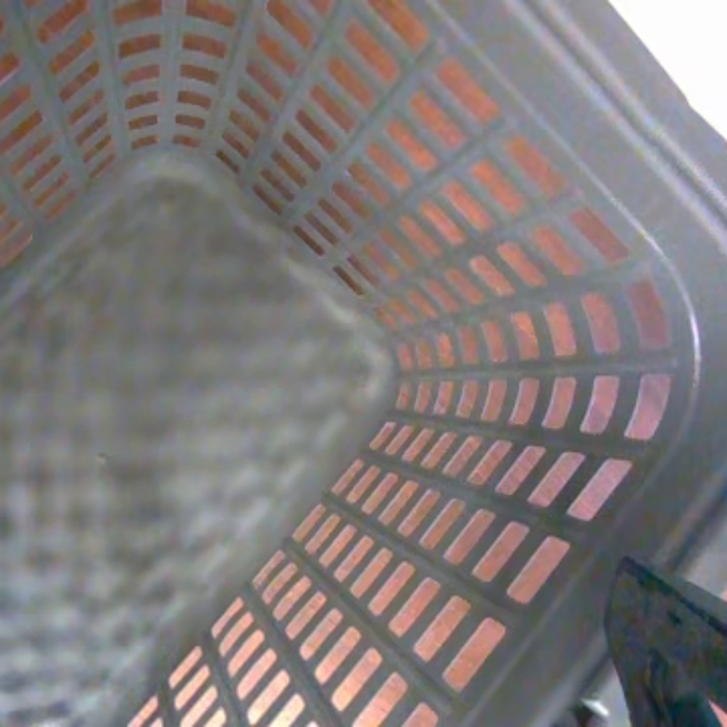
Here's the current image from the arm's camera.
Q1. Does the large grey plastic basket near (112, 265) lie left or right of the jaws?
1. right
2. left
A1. 2

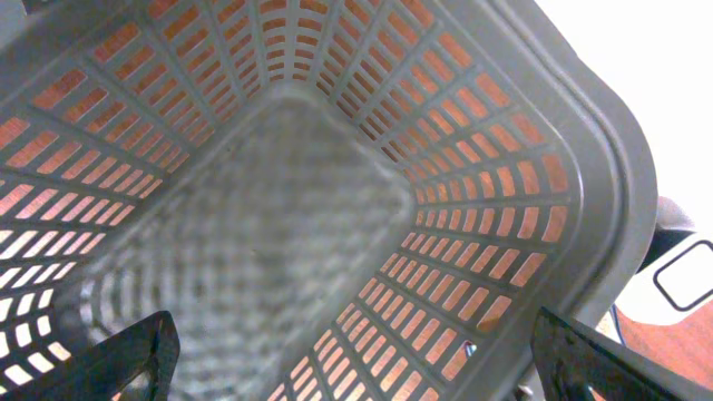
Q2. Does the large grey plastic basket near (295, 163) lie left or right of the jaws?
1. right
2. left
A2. 2

